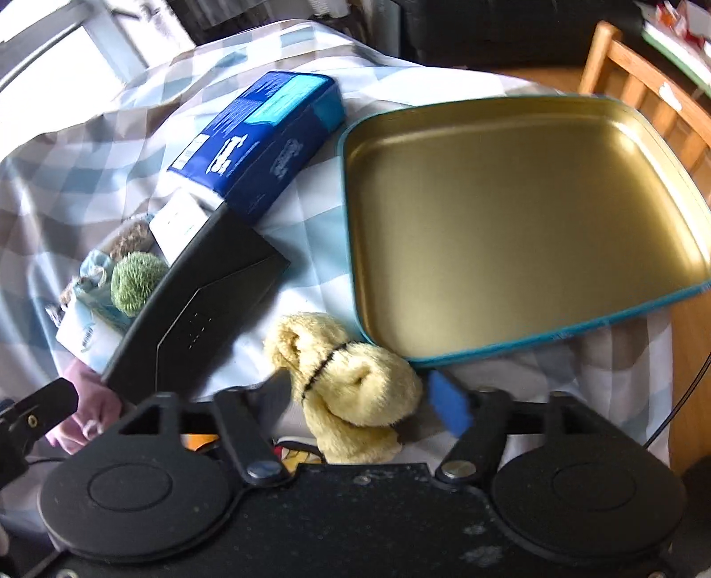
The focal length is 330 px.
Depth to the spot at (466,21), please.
0.68 meters.

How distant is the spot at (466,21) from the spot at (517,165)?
0.83 meters.

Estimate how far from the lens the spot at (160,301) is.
0.19 meters.

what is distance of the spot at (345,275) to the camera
0.23 meters.

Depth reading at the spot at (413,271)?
0.22 meters.

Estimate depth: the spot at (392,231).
0.23 meters.

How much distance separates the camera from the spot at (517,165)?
0.23 meters.

